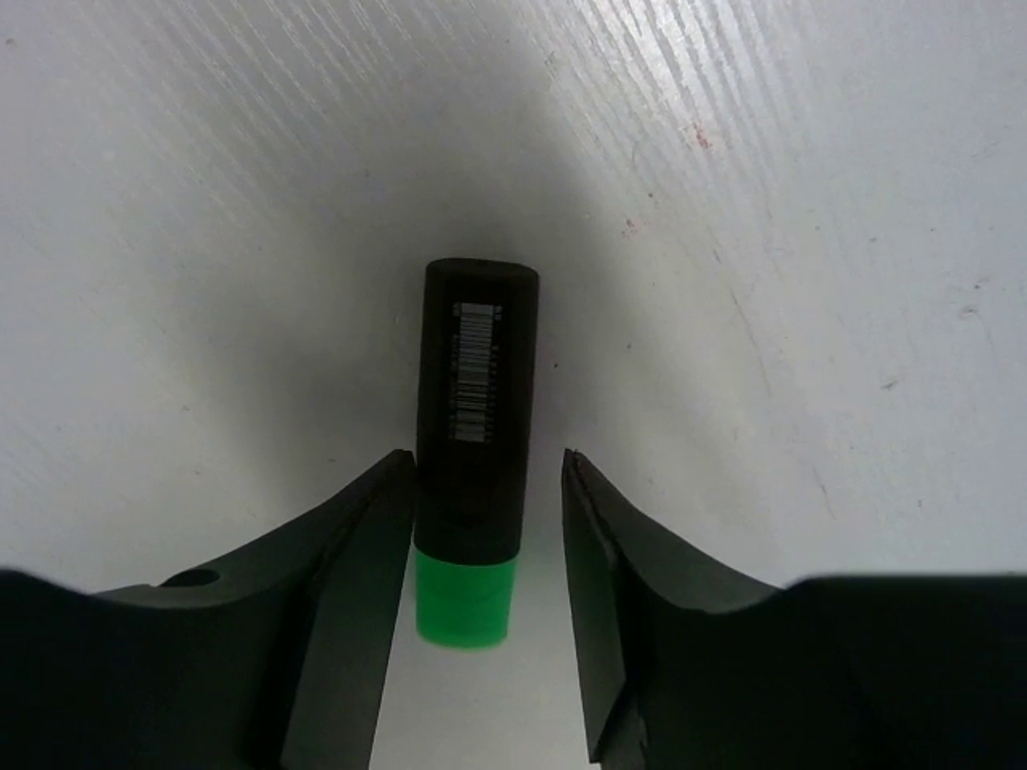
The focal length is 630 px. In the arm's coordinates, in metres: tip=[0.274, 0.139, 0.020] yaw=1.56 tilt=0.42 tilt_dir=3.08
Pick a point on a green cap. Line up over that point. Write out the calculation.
Green cap: at (461, 597)
Where the gripper would land: (487, 464)
Error right in the image ≈ -0.007 m
Error up in the image ≈ -0.037 m
Image right, in the arm's axes = (cos(yaw), sin(yaw)) = (cos(1.56), sin(1.56)) = (0.011, 1.000)
Image up, in the arm's axes = (-sin(yaw), cos(yaw)) = (-1.000, 0.011)
Move = error right · image right + error up · image up = -0.007 · (0.011, 1.000) + (-0.037) · (-1.000, 0.011) = (0.037, -0.007) m
Goal = tip + move = (0.274, 0.139) + (0.037, -0.007) = (0.311, 0.132) m
Distance to move = √(0.037² + (-0.007)²) = 0.038 m
Already lined up (within 0.02 m)? 0.038 ≥ 0.02, so no
